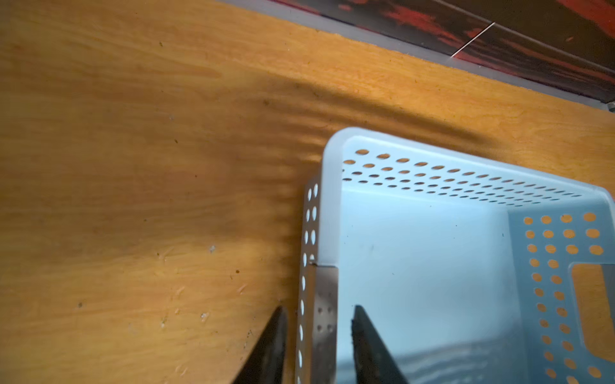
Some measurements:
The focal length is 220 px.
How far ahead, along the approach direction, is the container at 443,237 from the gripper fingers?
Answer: 116 millimetres
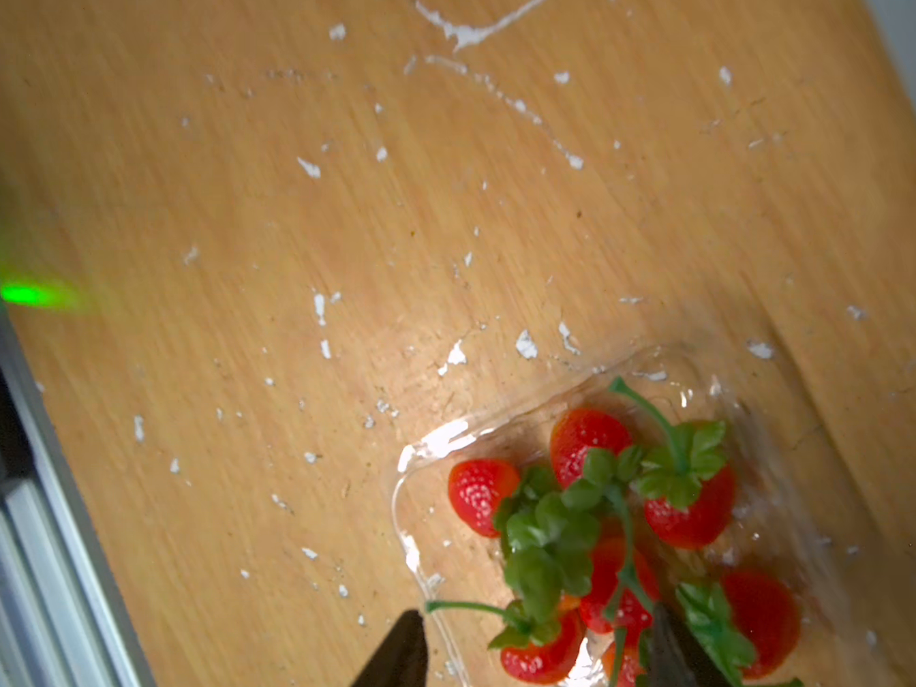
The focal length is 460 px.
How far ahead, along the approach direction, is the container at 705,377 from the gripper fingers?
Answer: 58 millimetres
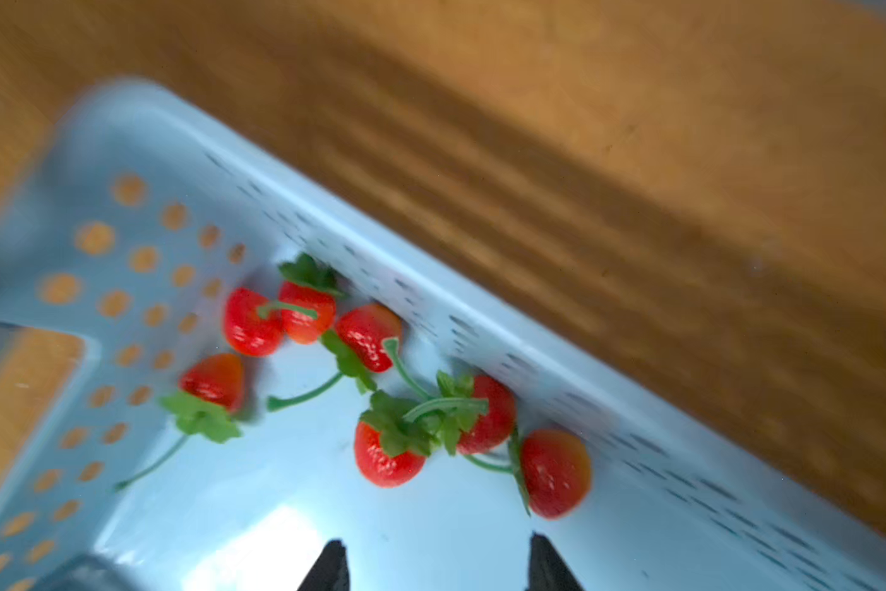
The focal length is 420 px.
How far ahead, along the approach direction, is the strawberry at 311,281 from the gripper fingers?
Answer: 84 millimetres
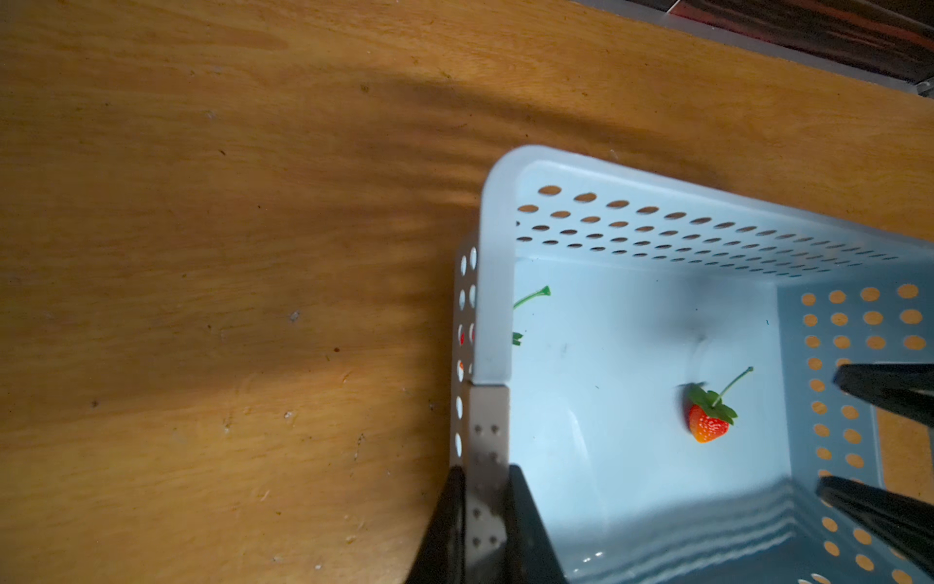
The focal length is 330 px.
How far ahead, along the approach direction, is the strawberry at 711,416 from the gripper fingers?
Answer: 90 millimetres
